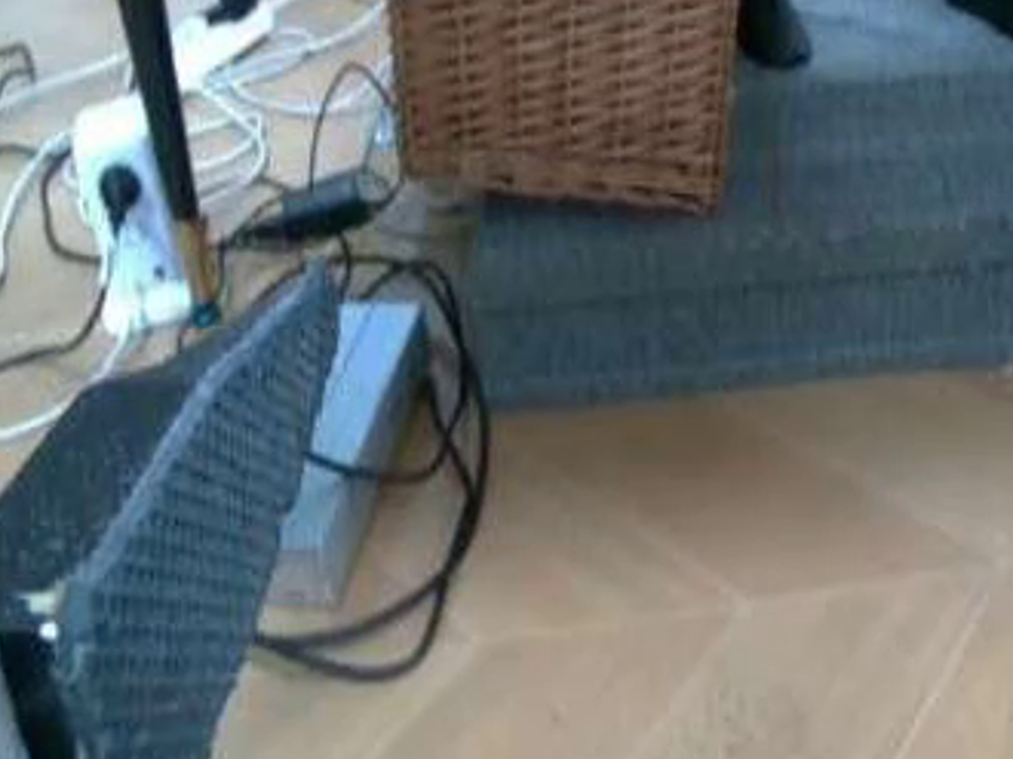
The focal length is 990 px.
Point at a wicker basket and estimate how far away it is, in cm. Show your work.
Position in the image: (563, 56)
Endpoints: (394, 49), (727, 81)
Size in the image = √((727 − 394)² + (81 − 49)²) = 335 px
Real size ≈ 28.5 cm
Depth = focal length × real size / size in the image = 990 × 28.5 / 335 = 84.2 cm
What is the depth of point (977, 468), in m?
0.83
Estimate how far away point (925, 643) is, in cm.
71.0
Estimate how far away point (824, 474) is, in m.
0.83
